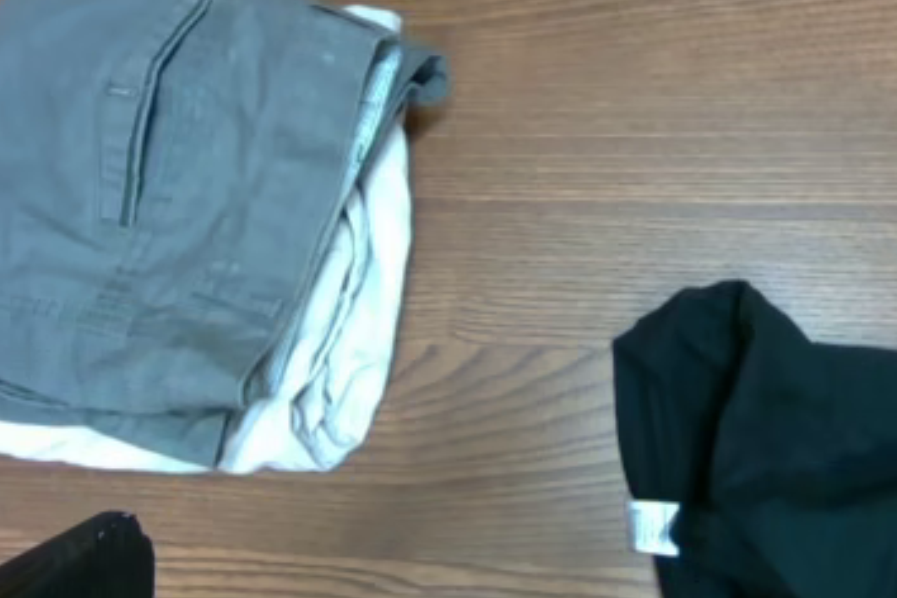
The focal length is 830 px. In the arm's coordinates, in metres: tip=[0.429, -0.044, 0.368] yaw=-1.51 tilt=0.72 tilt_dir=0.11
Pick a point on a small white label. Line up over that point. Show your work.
Small white label: pixel (652, 513)
Where the gripper would land: (566, 510)
Gap right in the picture ≈ 0.046 m
Gap up in the picture ≈ 0.000 m
Picture right, in the arm's axes = (cos(yaw), sin(yaw)) = (cos(-1.51), sin(-1.51)) = (0.061, -0.998)
Picture up, in the arm's axes = (-sin(yaw), cos(yaw)) = (0.998, 0.061)
Move = gap right × picture right + gap up × picture up = 0.046 × (0.061, -0.998) + 0.000 × (0.998, 0.061) = (0.003, -0.046) m
Target = tip + move = (0.429, -0.044) + (0.003, -0.046) = (0.432, -0.090) m
Distance to move = √(0.003² + (-0.046)²) = 0.046 m
Lined up before moving (within 0.02 m)? 0.046 ≥ 0.02, so no
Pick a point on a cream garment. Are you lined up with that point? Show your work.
Cream garment: pixel (302, 429)
Where the gripper would land: (566, 510)
Gap right in the picture ≈ -0.143 m
Gap up in the picture ≈ 0.042 m
Picture right, in the arm's axes = (cos(yaw), sin(yaw)) = (cos(-1.51), sin(-1.51)) = (0.061, -0.998)
Picture up, in the arm's axes = (-sin(yaw), cos(yaw)) = (0.998, 0.061)
Move = gap right × picture right + gap up × picture up = -0.143 × (0.061, -0.998) + 0.042 × (0.998, 0.061) = (0.033, 0.145) m
Target = tip + move = (0.429, -0.044) + (0.033, 0.145) = (0.462, 0.101) m
Distance to move = √(0.033² + 0.145²) = 0.149 m
Lined up (within 0.02 m)? 0.149 ≥ 0.02, so no
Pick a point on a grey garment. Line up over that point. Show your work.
Grey garment: pixel (62, 285)
Where the gripper would land: (566, 510)
Gap right in the picture ≈ -0.241 m
Gap up in the picture ≈ 0.104 m
Picture right, in the arm's axes = (cos(yaw), sin(yaw)) = (cos(-1.51), sin(-1.51)) = (0.061, -0.998)
Picture up, in the arm's axes = (-sin(yaw), cos(yaw)) = (0.998, 0.061)
Move = gap right × picture right + gap up × picture up = -0.241 × (0.061, -0.998) + 0.104 × (0.998, 0.061) = (0.089, 0.247) m
Target = tip + move = (0.429, -0.044) + (0.089, 0.247) = (0.518, 0.203) m
Distance to move = √(0.089² + 0.247²) = 0.263 m
Lined up before moving (within 0.02 m)? 0.263 ≥ 0.02, so no
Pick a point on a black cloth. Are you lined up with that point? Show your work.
Black cloth: pixel (832, 454)
Where the gripper would land: (566, 510)
Gap right in the picture ≈ 0.140 m
Gap up in the picture ≈ 0.030 m
Picture right, in the arm's axes = (cos(yaw), sin(yaw)) = (cos(-1.51), sin(-1.51)) = (0.061, -0.998)
Picture up, in the arm's axes = (-sin(yaw), cos(yaw)) = (0.998, 0.061)
Move = gap right × picture right + gap up × picture up = 0.140 × (0.061, -0.998) + 0.030 × (0.998, 0.061) = (0.038, -0.138) m
Target = tip + move = (0.429, -0.044) + (0.038, -0.138) = (0.467, -0.182) m
Distance to move = √(0.038² + (-0.138)²) = 0.143 m
Lined up (within 0.02 m)? 0.143 ≥ 0.02, so no
